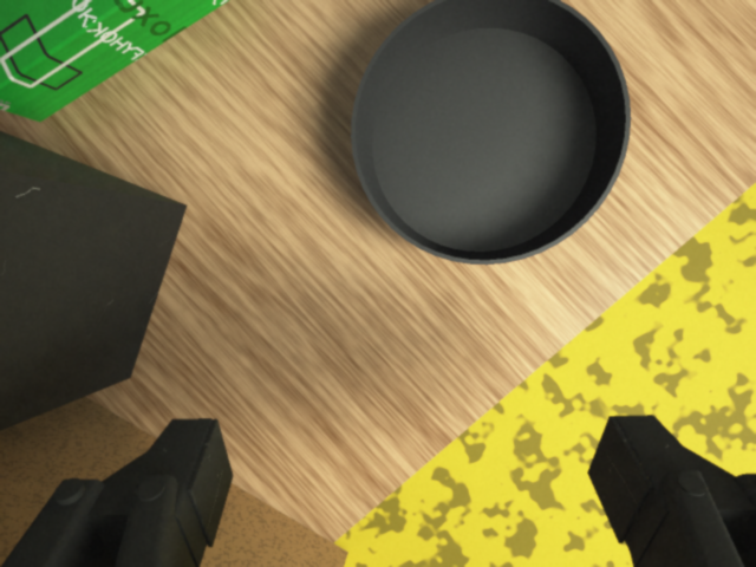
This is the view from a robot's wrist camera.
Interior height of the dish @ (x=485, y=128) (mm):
18 millimeters
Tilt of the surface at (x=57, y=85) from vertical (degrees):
0 deg
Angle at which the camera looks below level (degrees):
81 deg
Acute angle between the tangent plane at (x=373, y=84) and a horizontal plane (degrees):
83 deg
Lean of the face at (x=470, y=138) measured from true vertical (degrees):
90 deg
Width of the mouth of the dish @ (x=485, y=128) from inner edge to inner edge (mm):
81 millimeters
